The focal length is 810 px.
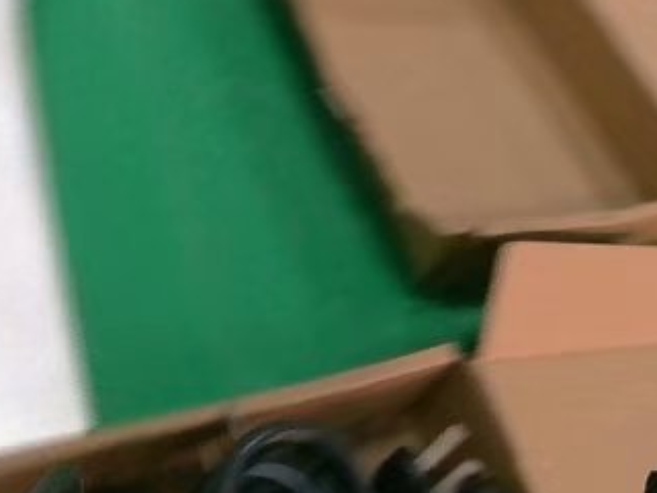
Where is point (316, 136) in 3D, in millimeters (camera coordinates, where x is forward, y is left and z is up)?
(436, 7, 61)

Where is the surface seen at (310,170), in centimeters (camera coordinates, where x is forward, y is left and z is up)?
(42.0, 1.0, 4.0)

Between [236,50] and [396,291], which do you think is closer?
[396,291]

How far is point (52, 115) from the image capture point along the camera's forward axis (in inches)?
15.11

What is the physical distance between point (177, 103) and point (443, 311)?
0.567 ft

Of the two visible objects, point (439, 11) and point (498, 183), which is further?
point (439, 11)

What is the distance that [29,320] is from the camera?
328 mm

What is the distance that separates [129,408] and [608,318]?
219mm

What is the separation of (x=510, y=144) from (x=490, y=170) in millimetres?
32

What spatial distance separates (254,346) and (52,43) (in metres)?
0.19

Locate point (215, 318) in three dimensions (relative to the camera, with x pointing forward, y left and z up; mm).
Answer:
(357, 50, -31)

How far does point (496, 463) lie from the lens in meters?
0.31

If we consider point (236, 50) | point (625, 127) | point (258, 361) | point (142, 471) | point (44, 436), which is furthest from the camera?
point (625, 127)

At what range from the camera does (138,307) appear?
13.65 inches

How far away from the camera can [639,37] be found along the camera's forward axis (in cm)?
53.1

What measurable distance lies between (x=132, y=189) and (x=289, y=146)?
9.1 centimetres

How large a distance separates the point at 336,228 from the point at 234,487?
0.19 meters

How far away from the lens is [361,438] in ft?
1.10

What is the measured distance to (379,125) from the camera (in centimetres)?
45.2

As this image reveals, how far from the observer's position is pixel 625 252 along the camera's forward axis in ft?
1.30

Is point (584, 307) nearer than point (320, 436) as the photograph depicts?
No

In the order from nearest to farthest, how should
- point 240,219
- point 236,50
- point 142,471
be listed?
point 142,471 < point 240,219 < point 236,50

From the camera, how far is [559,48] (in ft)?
1.75
